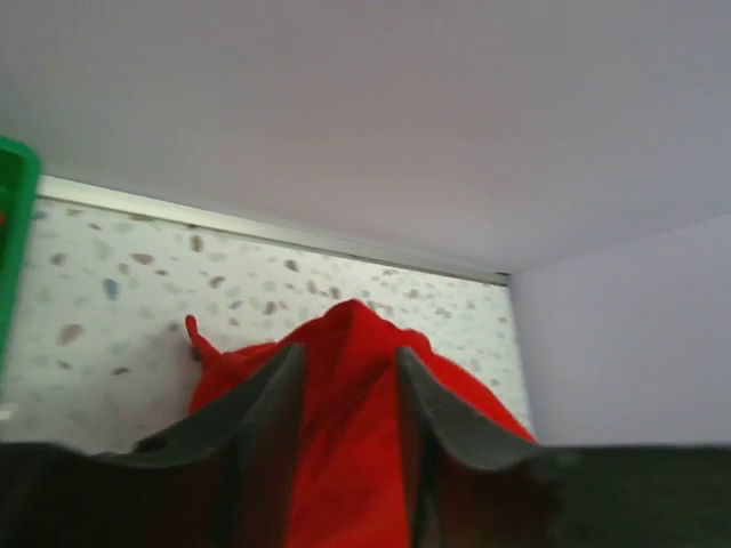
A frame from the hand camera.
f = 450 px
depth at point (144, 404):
414mm
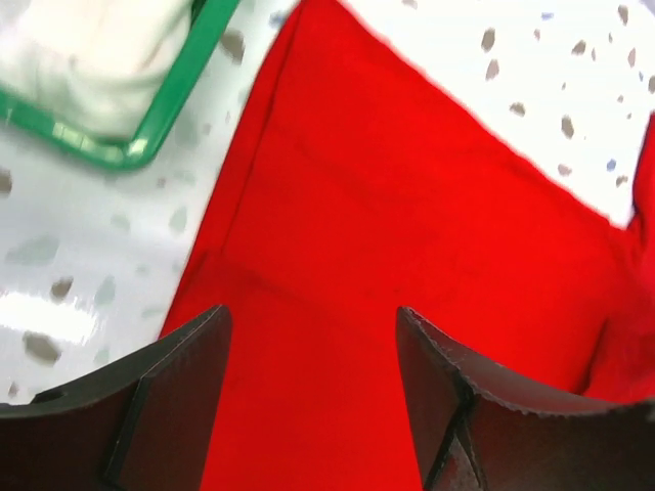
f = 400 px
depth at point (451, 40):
299mm
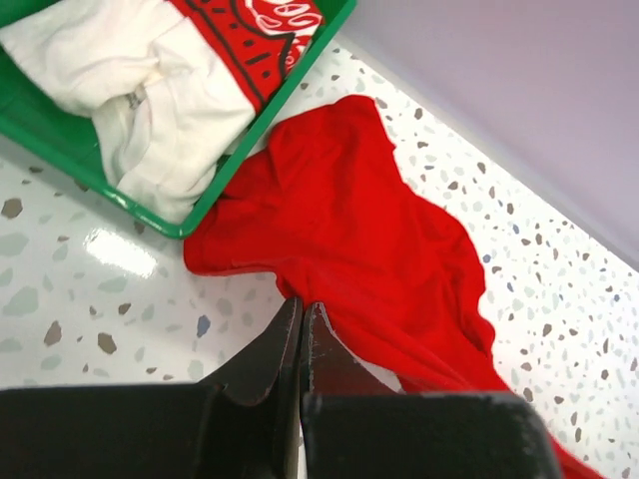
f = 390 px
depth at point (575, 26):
420mm
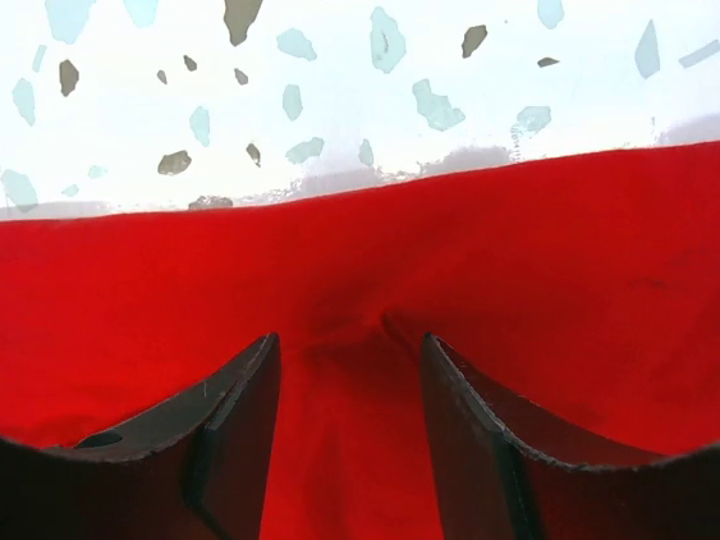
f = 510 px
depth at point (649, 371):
155mm
